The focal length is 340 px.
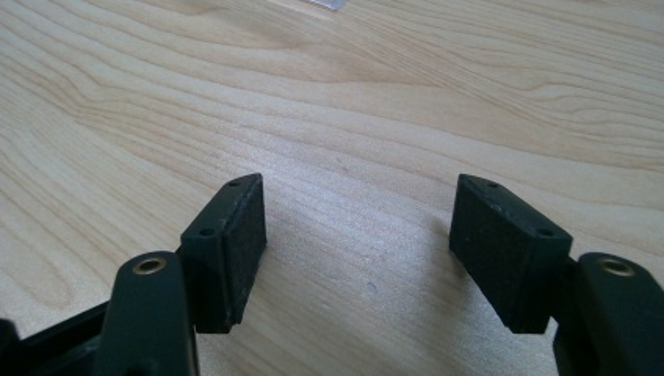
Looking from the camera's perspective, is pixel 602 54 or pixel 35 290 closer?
pixel 35 290

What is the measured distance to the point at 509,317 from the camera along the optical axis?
6.9 centimetres

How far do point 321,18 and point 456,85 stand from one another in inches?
2.80

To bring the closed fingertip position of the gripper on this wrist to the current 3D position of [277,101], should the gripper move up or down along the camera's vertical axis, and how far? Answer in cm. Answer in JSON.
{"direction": "up", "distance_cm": 3.8}

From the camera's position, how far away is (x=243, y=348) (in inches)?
3.61

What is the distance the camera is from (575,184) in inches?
4.60

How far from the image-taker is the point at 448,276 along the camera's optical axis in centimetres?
10.1

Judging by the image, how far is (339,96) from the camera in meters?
0.136

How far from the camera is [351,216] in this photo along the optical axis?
111mm

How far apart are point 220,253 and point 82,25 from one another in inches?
6.34

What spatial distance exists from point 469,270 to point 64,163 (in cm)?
13.9

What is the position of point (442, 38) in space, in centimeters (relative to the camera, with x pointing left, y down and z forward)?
(-5.2, -6.9, 15.4)

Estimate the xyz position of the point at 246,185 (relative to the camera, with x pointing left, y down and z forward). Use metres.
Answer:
(0.020, -0.001, 0.083)

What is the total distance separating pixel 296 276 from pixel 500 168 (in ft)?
0.264

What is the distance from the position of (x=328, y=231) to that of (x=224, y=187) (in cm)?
3.9

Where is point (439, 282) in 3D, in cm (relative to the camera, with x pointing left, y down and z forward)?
(-3.3, 2.8, 10.0)

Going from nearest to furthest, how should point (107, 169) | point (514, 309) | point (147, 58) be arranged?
point (514, 309)
point (107, 169)
point (147, 58)

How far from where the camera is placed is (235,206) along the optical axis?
2.89 inches

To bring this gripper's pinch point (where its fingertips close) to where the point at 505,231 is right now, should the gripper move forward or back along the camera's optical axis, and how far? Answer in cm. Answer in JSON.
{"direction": "back", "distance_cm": 4.1}

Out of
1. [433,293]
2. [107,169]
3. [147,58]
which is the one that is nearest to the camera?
[433,293]

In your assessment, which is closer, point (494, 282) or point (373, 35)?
point (494, 282)

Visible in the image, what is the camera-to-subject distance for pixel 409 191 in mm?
115

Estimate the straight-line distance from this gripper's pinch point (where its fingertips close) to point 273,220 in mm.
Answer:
28

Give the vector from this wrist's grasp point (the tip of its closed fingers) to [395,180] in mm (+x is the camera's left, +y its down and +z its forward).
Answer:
(-14, -6, 7)

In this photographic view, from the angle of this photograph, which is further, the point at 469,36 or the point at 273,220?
the point at 469,36

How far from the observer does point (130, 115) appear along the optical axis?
0.132 metres

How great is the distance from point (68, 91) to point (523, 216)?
0.169 metres
